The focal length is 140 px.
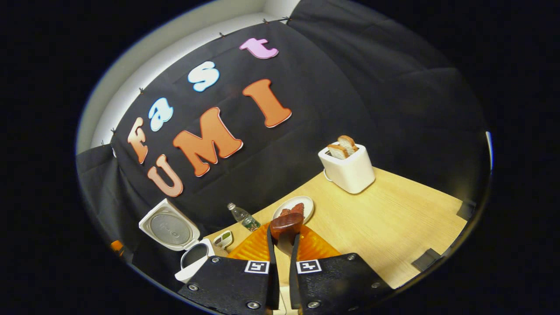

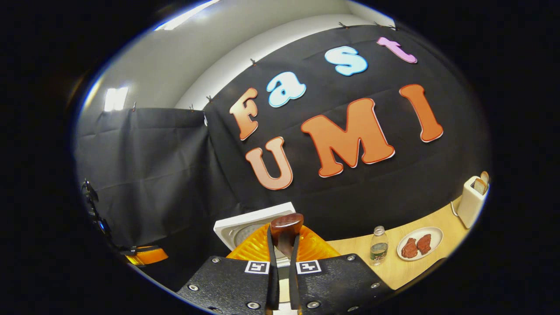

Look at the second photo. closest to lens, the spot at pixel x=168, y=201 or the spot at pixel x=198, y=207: the spot at pixel x=168, y=201
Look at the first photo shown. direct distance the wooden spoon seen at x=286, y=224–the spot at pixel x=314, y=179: 656 millimeters
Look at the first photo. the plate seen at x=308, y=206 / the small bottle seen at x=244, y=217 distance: 259 millimeters
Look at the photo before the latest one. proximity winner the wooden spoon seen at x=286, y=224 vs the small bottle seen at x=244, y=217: the wooden spoon
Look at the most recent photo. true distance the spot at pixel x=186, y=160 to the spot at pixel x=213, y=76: 970 millimeters
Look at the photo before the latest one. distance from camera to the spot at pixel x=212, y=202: 774 millimeters
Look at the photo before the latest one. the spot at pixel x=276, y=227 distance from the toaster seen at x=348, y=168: 365 millimeters
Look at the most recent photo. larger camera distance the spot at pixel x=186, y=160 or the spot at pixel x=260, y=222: the spot at pixel x=186, y=160
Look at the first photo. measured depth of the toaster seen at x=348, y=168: 403 millimeters
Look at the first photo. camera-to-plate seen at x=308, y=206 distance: 535 millimeters
